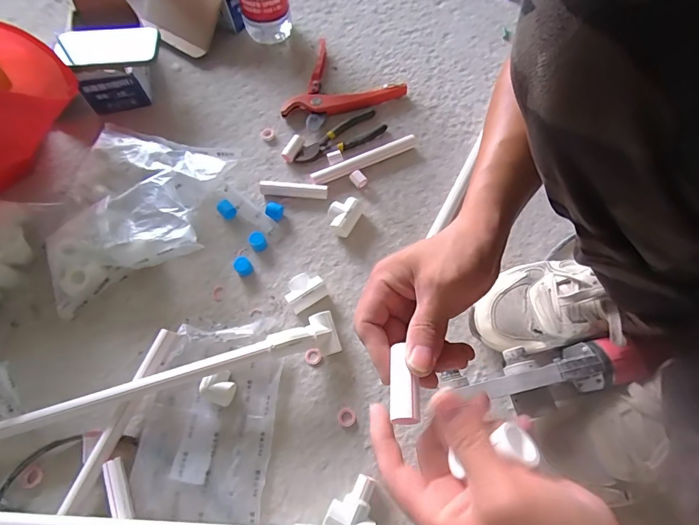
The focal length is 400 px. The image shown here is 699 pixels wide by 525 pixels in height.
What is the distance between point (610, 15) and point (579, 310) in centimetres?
37.3

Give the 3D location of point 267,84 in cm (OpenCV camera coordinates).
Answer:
(-14.9, -32.3, 72.0)

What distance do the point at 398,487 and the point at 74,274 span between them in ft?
1.674

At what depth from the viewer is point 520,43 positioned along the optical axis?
0.658 ft

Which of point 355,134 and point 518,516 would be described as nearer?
point 518,516

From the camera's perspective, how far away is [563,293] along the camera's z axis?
467mm

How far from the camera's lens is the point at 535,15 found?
0.181m

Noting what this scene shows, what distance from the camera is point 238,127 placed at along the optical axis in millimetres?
672

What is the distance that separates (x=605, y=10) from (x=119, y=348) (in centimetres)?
60.6

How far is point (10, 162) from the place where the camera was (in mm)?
561

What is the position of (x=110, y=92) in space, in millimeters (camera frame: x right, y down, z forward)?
(-394, -280, 654)

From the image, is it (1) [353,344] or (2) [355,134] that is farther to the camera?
(2) [355,134]

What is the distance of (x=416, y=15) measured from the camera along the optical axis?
774mm

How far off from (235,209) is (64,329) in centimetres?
28.9

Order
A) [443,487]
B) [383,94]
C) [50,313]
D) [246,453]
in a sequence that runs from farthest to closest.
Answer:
1. [383,94]
2. [50,313]
3. [246,453]
4. [443,487]

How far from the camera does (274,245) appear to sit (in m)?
0.591

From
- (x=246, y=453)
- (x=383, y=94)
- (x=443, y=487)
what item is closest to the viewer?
(x=443, y=487)

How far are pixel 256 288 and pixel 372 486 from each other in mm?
293

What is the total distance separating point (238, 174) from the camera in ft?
2.071

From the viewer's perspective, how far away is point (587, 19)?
0.159 meters

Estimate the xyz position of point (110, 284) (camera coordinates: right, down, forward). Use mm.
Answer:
(-334, 30, 554)

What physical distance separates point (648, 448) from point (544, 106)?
0.394 m

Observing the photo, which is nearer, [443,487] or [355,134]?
[443,487]
